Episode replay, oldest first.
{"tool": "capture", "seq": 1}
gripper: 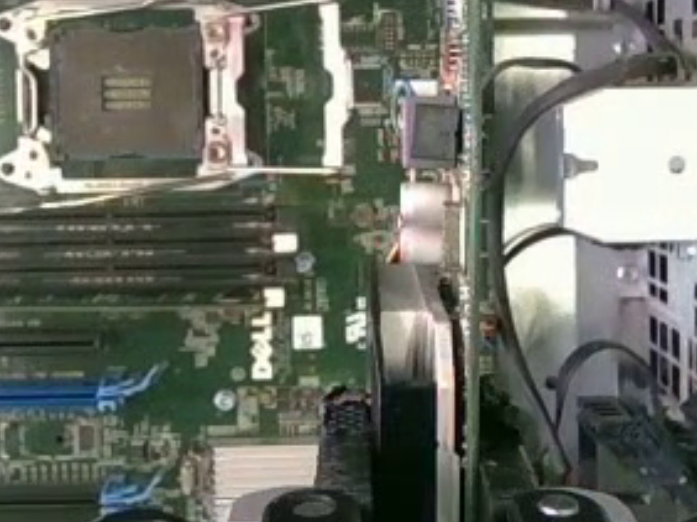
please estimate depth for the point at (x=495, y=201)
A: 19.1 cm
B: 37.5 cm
B
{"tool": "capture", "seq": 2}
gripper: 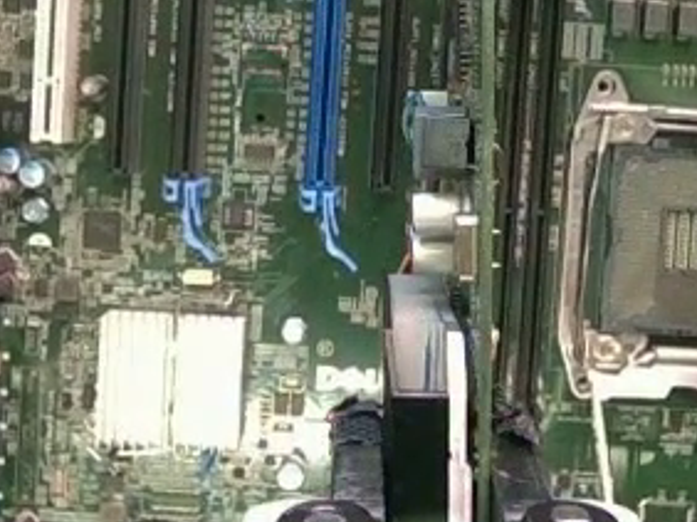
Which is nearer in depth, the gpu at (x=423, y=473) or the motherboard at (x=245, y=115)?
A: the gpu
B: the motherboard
A
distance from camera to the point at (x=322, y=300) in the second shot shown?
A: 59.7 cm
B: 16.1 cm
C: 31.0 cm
C
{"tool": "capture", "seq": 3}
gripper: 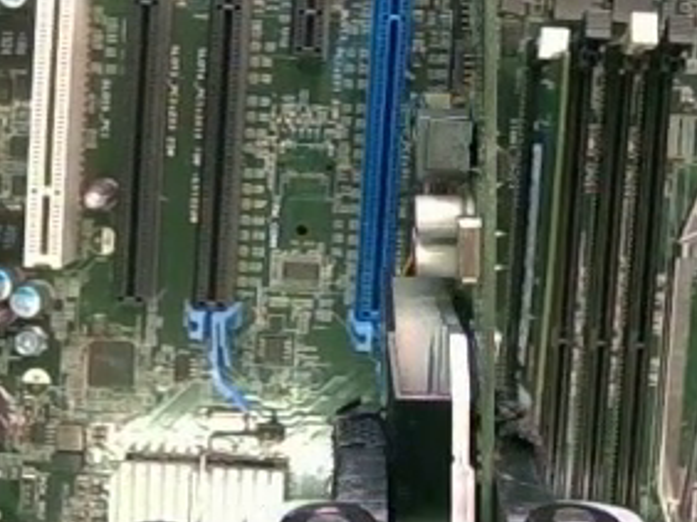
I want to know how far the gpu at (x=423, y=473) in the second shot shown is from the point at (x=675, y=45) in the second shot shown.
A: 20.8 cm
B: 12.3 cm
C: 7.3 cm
A
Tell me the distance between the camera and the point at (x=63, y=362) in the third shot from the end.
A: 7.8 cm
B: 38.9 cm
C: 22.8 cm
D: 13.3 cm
B
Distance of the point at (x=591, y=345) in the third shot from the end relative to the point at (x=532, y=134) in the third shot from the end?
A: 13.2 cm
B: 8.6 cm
B
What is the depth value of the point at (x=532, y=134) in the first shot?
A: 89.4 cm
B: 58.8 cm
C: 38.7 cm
C
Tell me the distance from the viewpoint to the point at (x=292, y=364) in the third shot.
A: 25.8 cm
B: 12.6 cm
A
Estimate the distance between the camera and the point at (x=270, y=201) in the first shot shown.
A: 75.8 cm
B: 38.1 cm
B
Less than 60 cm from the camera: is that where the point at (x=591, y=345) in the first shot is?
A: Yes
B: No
A
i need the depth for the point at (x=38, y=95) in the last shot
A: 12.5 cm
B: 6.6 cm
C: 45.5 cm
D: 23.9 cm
D
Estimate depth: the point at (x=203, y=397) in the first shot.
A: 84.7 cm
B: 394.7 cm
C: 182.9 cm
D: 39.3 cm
D
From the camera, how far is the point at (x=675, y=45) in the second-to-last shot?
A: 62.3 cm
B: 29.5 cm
B
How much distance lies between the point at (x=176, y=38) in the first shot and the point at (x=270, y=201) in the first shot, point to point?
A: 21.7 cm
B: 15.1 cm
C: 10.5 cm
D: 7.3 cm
D
